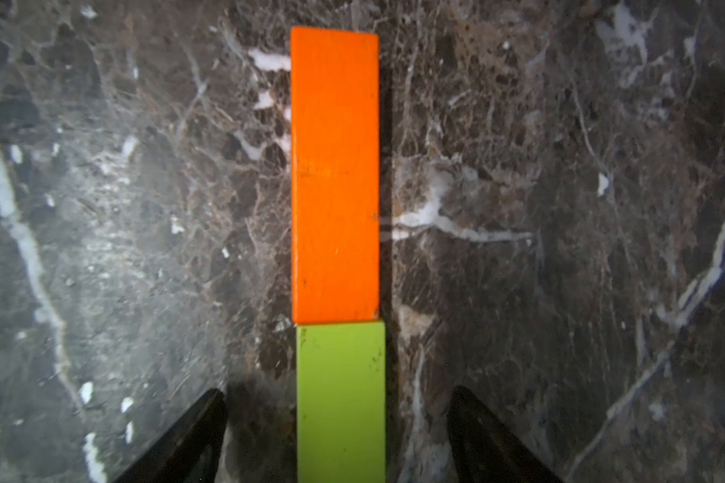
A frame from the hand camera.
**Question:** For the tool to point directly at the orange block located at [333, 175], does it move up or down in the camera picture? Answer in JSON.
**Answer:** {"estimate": "up"}

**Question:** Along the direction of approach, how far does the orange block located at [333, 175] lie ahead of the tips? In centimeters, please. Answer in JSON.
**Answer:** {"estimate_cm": 2.7}

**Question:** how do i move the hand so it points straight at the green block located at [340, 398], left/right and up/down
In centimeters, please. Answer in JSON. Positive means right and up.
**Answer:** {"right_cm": 0.2, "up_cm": 0.4}

